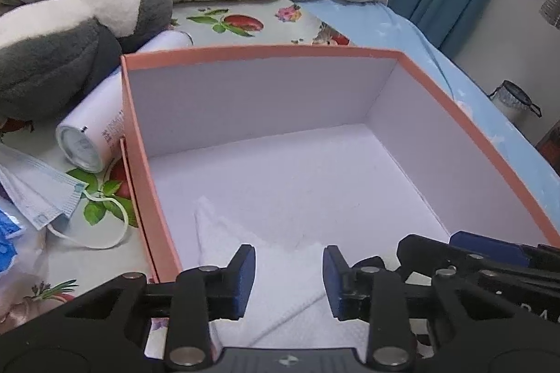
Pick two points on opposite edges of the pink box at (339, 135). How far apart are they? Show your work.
True size: about 20.7 cm
Edges: (332, 47), (349, 259)
Apparent size = sqrt((349 - 332)^2 + (259 - 47)^2) = 213 px
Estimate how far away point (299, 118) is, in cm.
38.1
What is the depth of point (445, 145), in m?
0.349
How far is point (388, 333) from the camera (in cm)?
6.6
